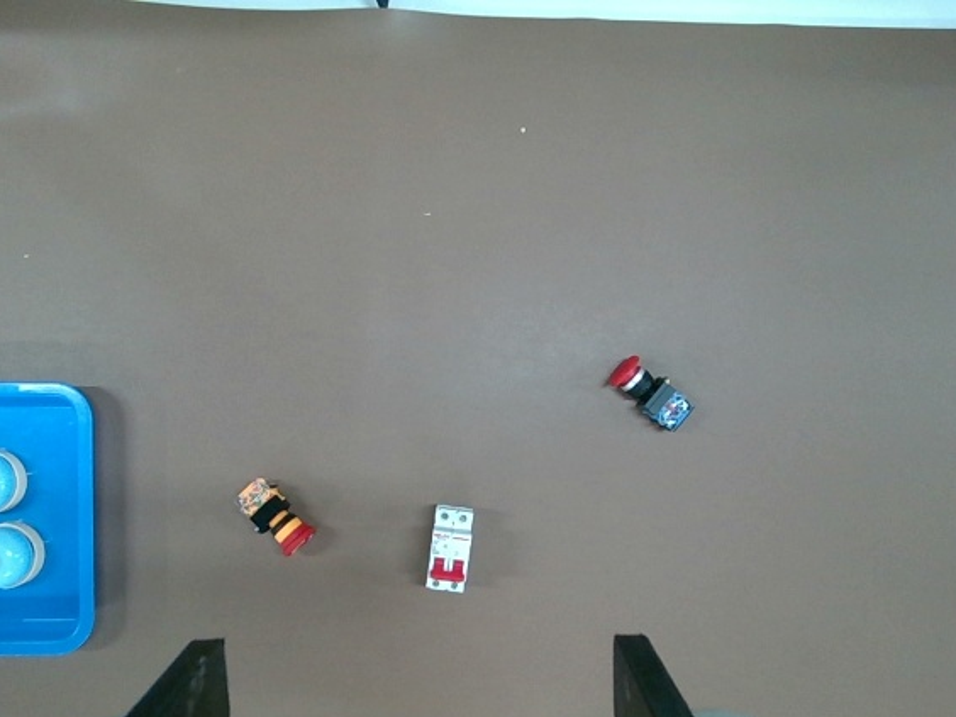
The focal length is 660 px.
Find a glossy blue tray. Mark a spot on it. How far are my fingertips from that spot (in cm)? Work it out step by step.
Where the fingertips would meet: at (420, 648), depth ≈ 16.4 cm
Glossy blue tray: at (43, 422), depth ≈ 65.2 cm
Ahead = object depth − fingertip depth = 65.2 − 16.4 = 48.8 cm
Right of the fingertips ≈ -41.0 cm
Down from the fingertips ≈ -4.6 cm
Straight-line distance = √(ahead² + right² + down²) = √(48.8² + (-41.0)² + (-4.6)²) = 63.9 cm
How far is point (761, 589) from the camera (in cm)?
66.0
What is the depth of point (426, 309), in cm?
65.6
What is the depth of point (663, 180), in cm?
65.7
